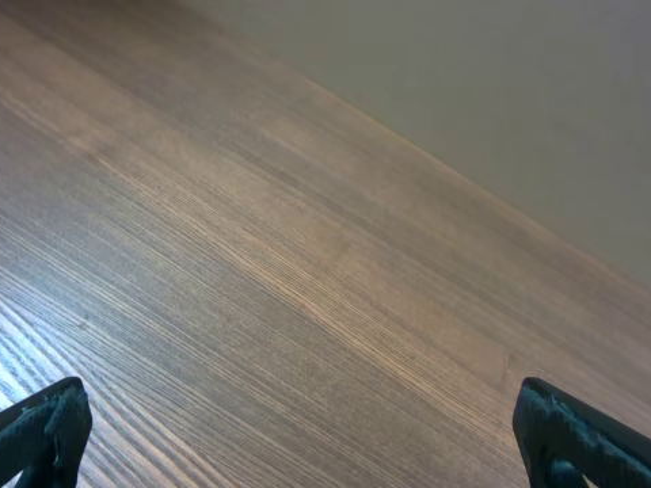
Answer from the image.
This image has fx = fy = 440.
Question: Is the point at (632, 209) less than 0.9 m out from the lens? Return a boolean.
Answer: True

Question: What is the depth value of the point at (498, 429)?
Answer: Around 0.314 m.

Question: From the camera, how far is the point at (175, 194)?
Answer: Around 0.344 m.

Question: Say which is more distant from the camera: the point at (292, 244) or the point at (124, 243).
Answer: The point at (292, 244).

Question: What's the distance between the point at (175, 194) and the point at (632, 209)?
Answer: Around 0.526 m.

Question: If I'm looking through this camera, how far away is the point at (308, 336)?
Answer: Around 0.300 m.

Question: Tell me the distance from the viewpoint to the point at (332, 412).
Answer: Around 0.267 m.

